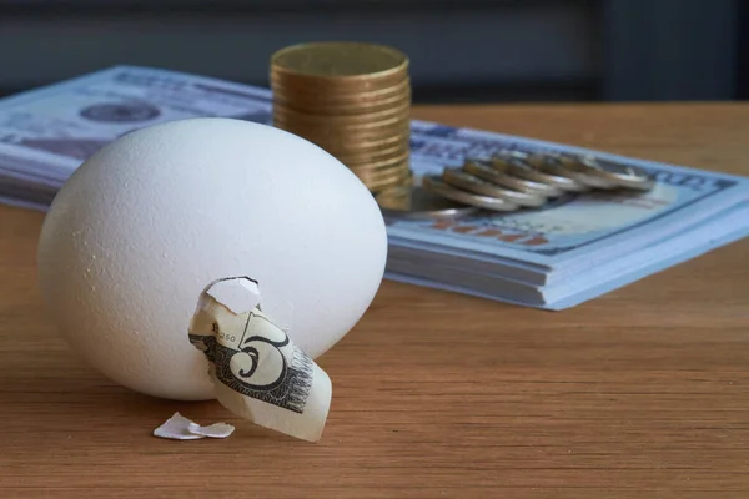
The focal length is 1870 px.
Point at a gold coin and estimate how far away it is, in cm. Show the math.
Position in the image: (341, 62)
Edge pixels: (271, 60), (407, 64)
Span in the image = √((407 - 271)² + (64 - 60)²) = 136 px
Actual span ≈ 2.8 cm
Depth = focal length × actual span / span in the image = 1870 × 2.8 / 136 = 38.5 cm
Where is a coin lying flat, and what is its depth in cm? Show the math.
Position in the image: (466, 196)
Edge pixels: (422, 182), (518, 208)
Span in the image = √((518 - 422)² + (208 - 182)²) = 99 px
Actual span ≈ 2.0 cm
Depth = focal length × actual span / span in the image = 1870 × 2.0 / 99 = 37.8 cm
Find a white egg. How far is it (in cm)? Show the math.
Position in the image: (201, 238)
Edge pixels: (39, 276), (378, 211)
Span in the image = √((378 - 39)² + (276 - 211)²) = 345 px
Actual span ≈ 5.3 cm
Depth = focal length × actual span / span in the image = 1870 × 5.3 / 345 = 28.7 cm
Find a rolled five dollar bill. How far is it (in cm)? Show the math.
Position in the image: (259, 362)
Edge pixels: (204, 290), (317, 439)
Span in the image = √((317 - 204)² + (439 - 290)²) = 187 px
Actual span ≈ 2.9 cm
Depth = focal length × actual span / span in the image = 1870 × 2.9 / 187 = 29.0 cm
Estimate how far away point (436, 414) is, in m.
0.297
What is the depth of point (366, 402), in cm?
30.2
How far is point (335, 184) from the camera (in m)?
0.296
